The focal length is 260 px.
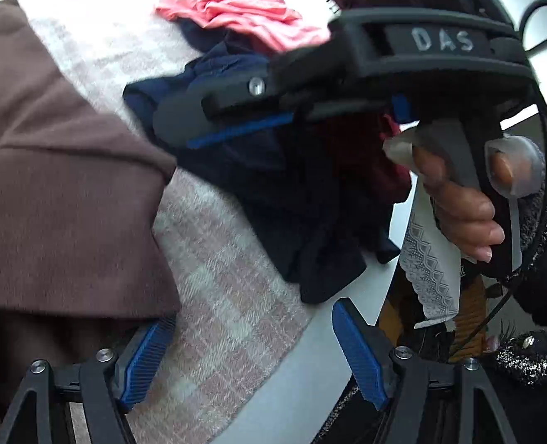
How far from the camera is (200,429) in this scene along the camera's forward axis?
0.102 metres

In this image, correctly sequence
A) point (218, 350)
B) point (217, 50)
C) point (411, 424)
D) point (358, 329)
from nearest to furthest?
1. point (411, 424)
2. point (358, 329)
3. point (218, 350)
4. point (217, 50)

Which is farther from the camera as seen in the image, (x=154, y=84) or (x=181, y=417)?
(x=154, y=84)

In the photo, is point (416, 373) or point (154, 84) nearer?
point (416, 373)

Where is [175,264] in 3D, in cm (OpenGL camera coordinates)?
(-5.3, -2.3, -13.1)

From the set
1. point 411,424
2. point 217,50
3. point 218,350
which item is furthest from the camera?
point 217,50

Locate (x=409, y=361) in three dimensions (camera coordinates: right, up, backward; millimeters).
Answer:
(45, -44, -65)

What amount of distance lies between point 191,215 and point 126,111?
0.090 m

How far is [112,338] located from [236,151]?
0.429 ft

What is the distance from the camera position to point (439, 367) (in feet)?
0.209

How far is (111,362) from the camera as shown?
0.059 metres

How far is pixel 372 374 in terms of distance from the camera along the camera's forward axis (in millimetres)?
68

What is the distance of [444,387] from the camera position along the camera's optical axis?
5.6 cm

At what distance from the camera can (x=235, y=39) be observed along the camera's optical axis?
0.181 metres

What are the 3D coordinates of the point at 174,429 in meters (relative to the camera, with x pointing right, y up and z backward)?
(-0.050, -0.110, -0.094)

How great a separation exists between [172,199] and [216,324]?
0.077m

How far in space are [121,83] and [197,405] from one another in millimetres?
221

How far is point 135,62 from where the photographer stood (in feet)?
0.524

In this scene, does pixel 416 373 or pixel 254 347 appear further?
pixel 254 347

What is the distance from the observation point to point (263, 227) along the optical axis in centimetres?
17.1

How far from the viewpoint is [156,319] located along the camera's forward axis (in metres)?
0.089

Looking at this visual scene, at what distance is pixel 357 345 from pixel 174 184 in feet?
0.430
